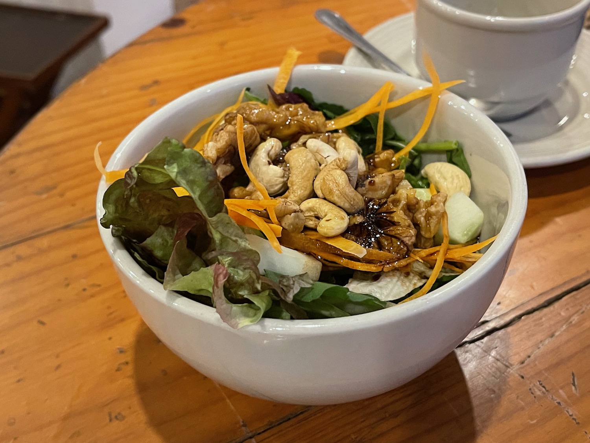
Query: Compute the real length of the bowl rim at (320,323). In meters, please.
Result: 0.144 meters
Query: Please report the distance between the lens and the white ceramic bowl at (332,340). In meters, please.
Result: 0.252 meters
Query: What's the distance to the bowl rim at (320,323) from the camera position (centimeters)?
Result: 25.1 centimeters
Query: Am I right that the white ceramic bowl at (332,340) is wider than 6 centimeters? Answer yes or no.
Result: Yes
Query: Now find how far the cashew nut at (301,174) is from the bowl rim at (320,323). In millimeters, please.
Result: 86 millimeters
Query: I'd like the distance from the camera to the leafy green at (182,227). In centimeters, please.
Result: 28.2 centimeters
